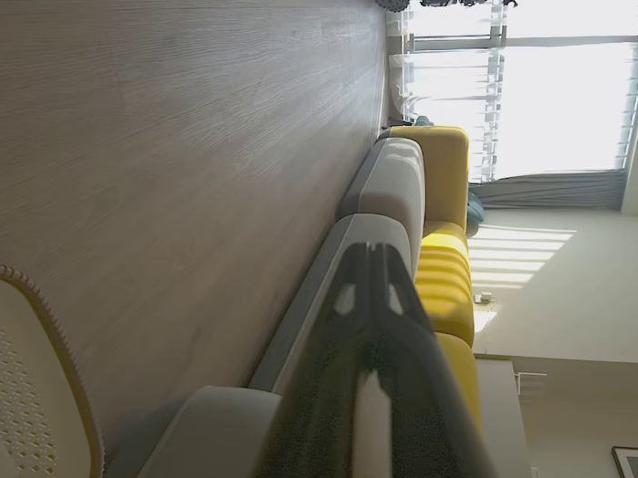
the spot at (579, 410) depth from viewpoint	2.95 m
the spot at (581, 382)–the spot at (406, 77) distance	3.30 m
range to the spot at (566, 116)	4.59 m
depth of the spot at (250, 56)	1.21 m
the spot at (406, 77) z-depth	4.53 m
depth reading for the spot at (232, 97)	1.12 m
